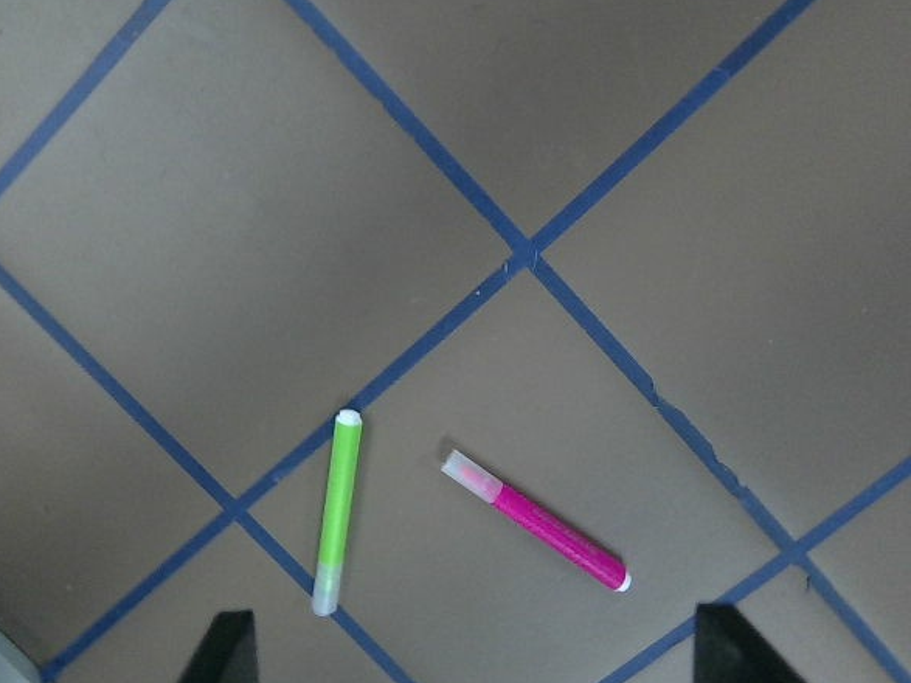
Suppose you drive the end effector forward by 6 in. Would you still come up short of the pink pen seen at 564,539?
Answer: Yes.
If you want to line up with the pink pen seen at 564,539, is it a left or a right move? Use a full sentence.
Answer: Relative to the gripper, the pink pen seen at 564,539 is on the right.
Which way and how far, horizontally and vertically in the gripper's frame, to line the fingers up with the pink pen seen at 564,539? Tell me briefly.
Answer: Shift 2.9 in right and 2.8 in down.
